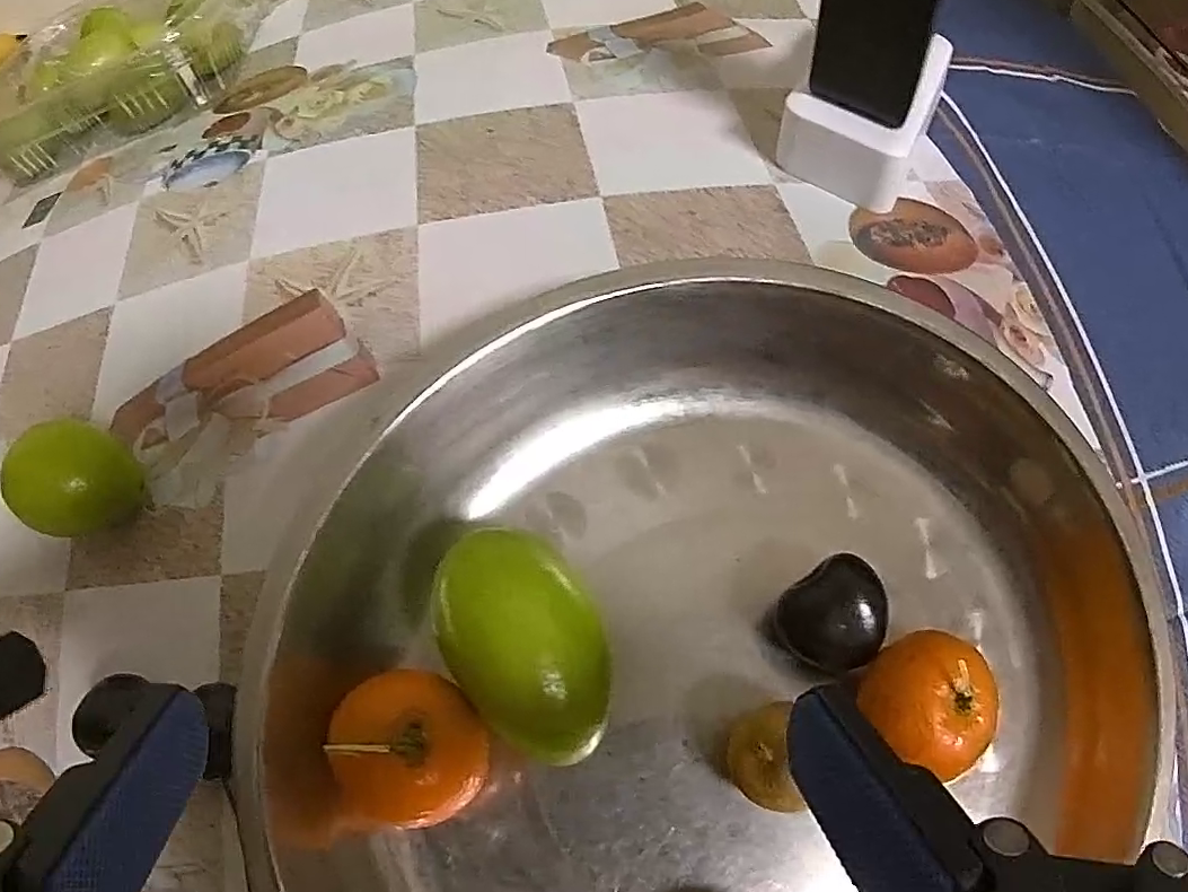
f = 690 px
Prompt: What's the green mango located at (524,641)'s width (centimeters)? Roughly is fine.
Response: 3 centimeters, roughly.

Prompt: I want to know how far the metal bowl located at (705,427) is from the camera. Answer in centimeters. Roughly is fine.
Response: Approximately 18 centimeters.

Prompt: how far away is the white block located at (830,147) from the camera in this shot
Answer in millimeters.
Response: 198 millimeters from the camera.

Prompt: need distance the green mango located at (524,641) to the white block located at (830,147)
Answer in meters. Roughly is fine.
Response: The distance is about 0.20 meters.

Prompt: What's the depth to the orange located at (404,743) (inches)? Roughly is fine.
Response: 5 inches, roughly.

